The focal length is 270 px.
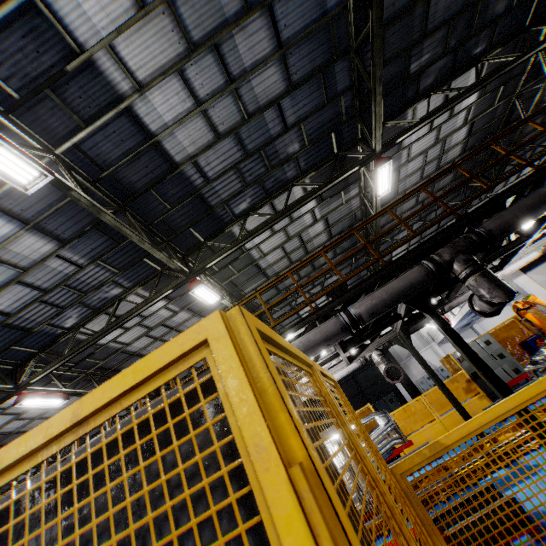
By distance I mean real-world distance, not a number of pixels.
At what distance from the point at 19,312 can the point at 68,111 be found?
676 centimetres

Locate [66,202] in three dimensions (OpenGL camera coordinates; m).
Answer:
(-5.22, 1.78, -6.91)

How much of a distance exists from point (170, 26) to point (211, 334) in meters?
7.16

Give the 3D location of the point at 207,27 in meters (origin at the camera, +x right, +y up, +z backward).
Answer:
(-1.36, 5.11, -5.69)

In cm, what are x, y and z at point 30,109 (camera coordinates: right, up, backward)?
(-480, 323, -540)

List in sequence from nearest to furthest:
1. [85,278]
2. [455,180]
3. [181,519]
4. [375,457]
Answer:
[181,519]
[375,457]
[85,278]
[455,180]

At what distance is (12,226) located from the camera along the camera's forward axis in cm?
682

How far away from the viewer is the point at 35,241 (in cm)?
736

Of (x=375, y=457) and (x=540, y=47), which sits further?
(x=540, y=47)

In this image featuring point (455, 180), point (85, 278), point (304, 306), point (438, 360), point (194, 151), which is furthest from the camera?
point (438, 360)

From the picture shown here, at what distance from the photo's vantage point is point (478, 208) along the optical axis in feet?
20.2

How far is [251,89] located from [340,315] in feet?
19.8

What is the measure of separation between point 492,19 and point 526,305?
9.10 m

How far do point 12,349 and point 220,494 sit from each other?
1313 cm

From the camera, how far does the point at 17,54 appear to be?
481 cm

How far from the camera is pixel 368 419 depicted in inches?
244

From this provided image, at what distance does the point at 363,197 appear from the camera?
12141mm

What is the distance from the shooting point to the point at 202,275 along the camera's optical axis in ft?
35.7

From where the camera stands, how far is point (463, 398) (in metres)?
10.8

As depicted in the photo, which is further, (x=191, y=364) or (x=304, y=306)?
(x=304, y=306)

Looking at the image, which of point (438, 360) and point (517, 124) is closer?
point (517, 124)

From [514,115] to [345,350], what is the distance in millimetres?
14633

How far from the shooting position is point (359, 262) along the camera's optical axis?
57.3ft
